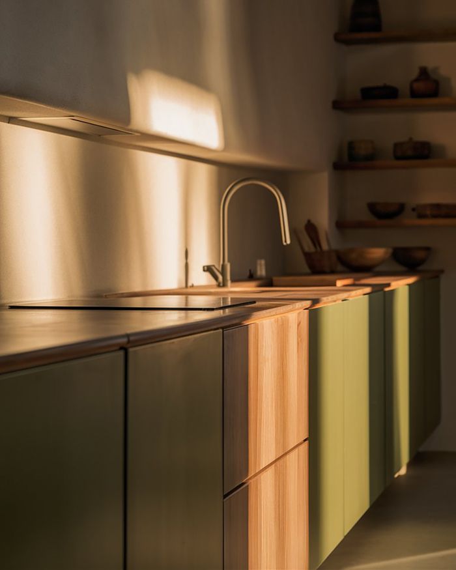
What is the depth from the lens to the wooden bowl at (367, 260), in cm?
468.4
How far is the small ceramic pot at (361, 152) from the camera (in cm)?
510.2
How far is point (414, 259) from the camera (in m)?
5.016
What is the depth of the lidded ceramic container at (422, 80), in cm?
503.9
